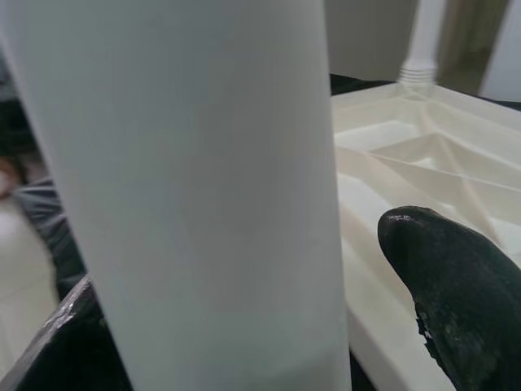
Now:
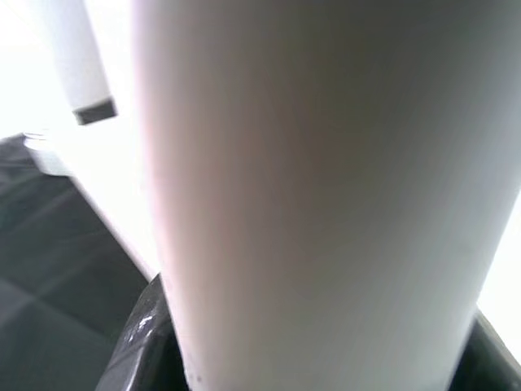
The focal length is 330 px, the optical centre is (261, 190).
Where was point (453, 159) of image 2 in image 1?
out of view
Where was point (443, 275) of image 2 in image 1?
out of view
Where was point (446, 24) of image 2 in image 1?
out of view
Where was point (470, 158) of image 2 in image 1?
out of view
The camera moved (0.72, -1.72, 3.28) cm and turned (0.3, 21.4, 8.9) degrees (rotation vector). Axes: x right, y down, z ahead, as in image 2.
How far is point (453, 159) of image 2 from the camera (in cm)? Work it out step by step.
In image 1: out of view, so can't triangulate
Estimated depth ≈ 4.5 cm
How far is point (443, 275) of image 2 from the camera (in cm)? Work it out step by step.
In image 1: out of view, so can't triangulate
Estimated depth ≈ 5.4 cm
